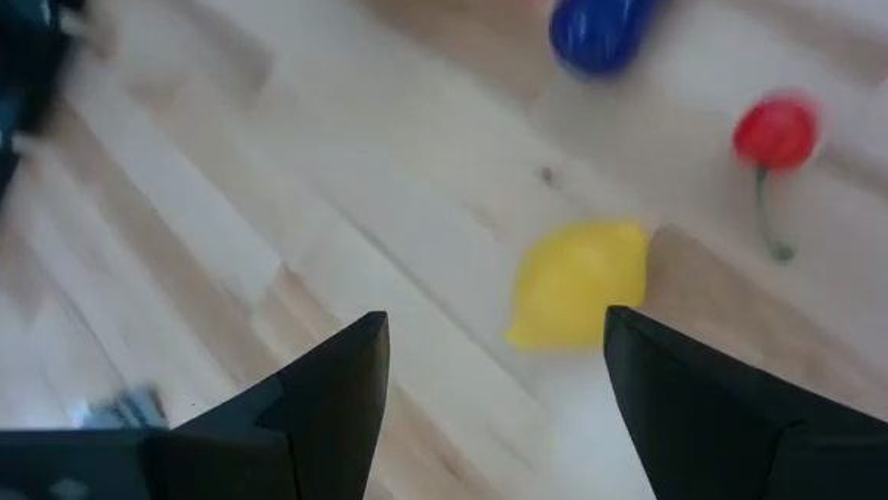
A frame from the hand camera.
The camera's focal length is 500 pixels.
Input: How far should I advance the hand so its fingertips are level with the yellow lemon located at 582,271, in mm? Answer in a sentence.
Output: The along-axis distance from the fingertips to the yellow lemon located at 582,271 works out to 60 millimetres.
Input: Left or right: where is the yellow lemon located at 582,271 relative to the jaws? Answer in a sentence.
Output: Relative to the gripper, the yellow lemon located at 582,271 is on the right.
